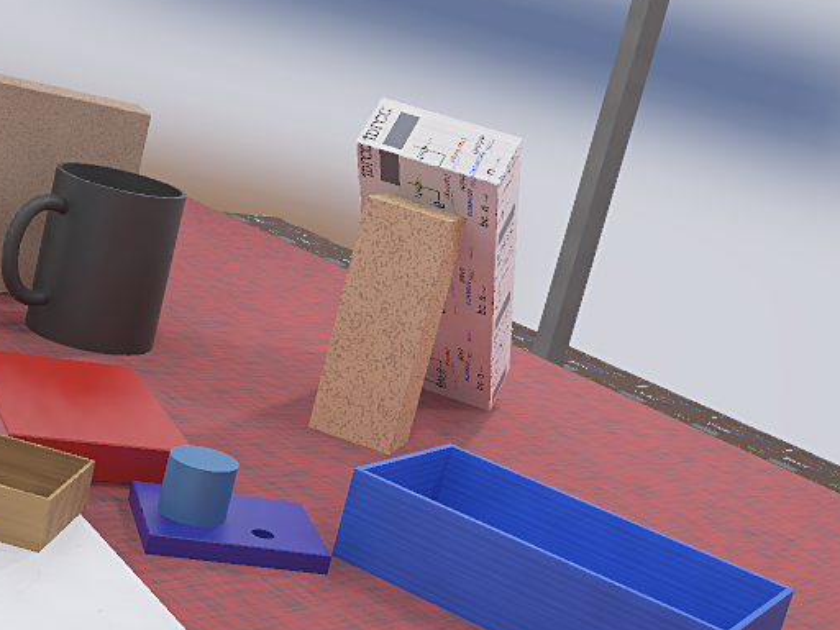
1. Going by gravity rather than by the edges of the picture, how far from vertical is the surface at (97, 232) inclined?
0 deg.
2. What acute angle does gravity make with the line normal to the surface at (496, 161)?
43 deg.
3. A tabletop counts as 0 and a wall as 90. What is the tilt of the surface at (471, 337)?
47 deg.
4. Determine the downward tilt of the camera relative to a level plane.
11 deg.
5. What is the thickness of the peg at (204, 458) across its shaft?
1.3 inches.
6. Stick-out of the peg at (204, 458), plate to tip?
1.1 inches.
